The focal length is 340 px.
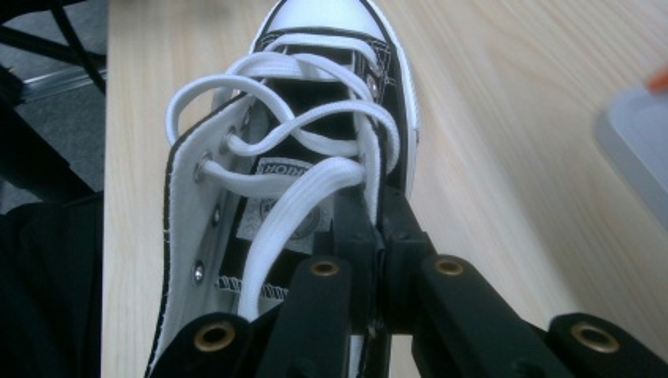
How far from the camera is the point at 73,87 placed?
116.6 cm

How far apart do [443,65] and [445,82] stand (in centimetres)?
1.4

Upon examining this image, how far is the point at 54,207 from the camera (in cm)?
31.7

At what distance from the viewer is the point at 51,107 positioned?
113.8 centimetres

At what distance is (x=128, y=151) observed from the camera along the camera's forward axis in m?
0.203

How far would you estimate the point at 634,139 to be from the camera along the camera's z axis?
0.547 ft

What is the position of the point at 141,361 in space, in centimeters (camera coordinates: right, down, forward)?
(-8.6, 7.7, 15.2)

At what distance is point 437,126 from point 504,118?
38mm

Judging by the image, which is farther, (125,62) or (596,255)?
(125,62)

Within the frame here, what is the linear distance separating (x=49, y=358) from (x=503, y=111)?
0.319 metres

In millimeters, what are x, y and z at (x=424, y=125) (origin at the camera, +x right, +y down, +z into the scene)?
(52, -37, 194)

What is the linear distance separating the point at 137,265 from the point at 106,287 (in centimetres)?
1.8

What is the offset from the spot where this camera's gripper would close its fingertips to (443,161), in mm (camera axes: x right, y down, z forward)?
(50, -24, 70)

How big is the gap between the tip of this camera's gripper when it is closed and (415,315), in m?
0.041

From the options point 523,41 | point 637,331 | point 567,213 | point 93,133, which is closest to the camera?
point 637,331

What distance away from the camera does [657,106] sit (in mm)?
173

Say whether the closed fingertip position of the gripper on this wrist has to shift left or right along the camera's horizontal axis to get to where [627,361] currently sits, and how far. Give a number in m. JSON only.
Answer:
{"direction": "right", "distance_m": 0.035}

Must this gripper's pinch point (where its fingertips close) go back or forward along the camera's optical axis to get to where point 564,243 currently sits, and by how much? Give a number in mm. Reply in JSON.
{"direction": "forward", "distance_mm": 47}

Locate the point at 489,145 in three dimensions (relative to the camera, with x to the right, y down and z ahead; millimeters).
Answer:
(85, -24, 184)

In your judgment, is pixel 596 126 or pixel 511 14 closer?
pixel 596 126

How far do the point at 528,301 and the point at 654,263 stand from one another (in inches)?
2.34

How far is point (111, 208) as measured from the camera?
0.616 ft

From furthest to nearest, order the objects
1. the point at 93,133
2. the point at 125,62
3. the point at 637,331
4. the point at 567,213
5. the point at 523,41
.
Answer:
1. the point at 93,133
2. the point at 125,62
3. the point at 523,41
4. the point at 567,213
5. the point at 637,331

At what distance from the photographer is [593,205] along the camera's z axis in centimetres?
16.5

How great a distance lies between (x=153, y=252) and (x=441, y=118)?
0.562 ft

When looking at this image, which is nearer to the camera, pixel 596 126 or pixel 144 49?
pixel 596 126

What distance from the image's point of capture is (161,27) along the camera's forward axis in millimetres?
249
